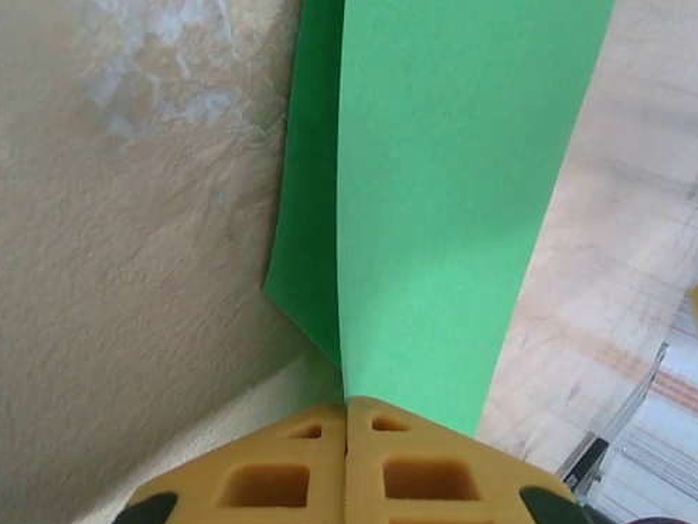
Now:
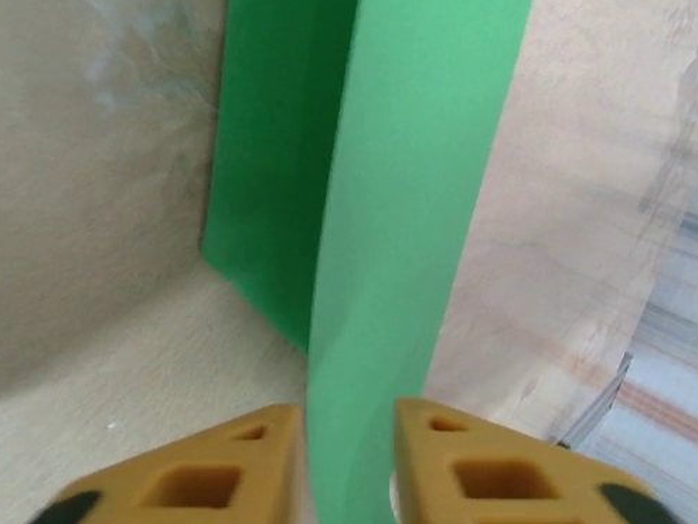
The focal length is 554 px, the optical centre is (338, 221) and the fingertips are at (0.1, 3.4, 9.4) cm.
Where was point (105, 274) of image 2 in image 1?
[128, 342]
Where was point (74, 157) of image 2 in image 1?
[85, 207]
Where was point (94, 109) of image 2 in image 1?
[107, 142]
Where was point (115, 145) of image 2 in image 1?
[137, 186]
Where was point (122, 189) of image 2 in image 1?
[146, 240]
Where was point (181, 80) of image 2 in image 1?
[218, 97]
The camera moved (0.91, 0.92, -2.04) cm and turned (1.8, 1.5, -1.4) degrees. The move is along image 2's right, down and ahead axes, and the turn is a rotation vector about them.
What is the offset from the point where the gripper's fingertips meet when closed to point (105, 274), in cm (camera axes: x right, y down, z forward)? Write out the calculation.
Same point in image 1: (128, 342)
Lens distortion: small
Corrected for the turn = (128, 342) rotated by (-1.8, -1.5, 1.4) degrees = (106, 356)
Disparity in y = 356 - 274 = 82 px
Pixels from centre = 356 - 221 = 135 px
Depth = (focal length × move down - pixels from centre × move ahead) / disparity = (554 × 0.92 - 135 × (-2.04)) / 82 = (509.68 - (-275.4)) / 82 = 785.08 / 82 = 9.6 cm
Right of the camera = (x - centre x) × depth / focal length = (105 - 338) × 9.6 / 554 = -4.0 cm
Down from the camera = (y - centre y) × depth / focal length = (274 - 221) × 9.6 / 554 = 0.9 cm
Offset = (right, down, depth) - fingertips = (-4.0, 0.9, 9.6) - (0.1, 3.4, 9.4) = (-4.1, -2.5, 0.2) cm
Between the fingers? no
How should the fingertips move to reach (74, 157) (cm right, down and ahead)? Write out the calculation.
Same point in image 1: (85, 207)
Lens distortion: small
Corrected for the turn = (85, 207) rotated by (-1.8, -1.5, 1.4) degrees = (68, 218)
Disparity in y = 218 - 157 = 61 px
Pixels from centre = 218 - 221 = -3 px
Depth = (focal length × move down - pixels from centre × move ahead) / disparity = (554 × 0.92 - (-3) × (-2.04)) / 61 = (509.68 - 6.12) / 61 = 503.56 / 61 = 8.3 cm
Right of the camera = (x - centre x) × depth / focal length = (74 - 338) × 8.3 / 554 = -4.0 cm
Down from the camera = (y - centre y) × depth / focal length = (157 - 221) × 8.3 / 554 = -1.0 cm
Offset = (right, down, depth) - fingertips = (-4.0, -1.0, 8.3) - (0.1, 3.4, 9.4) = (-4.1, -4.4, -1.1) cm
Between the fingers? no
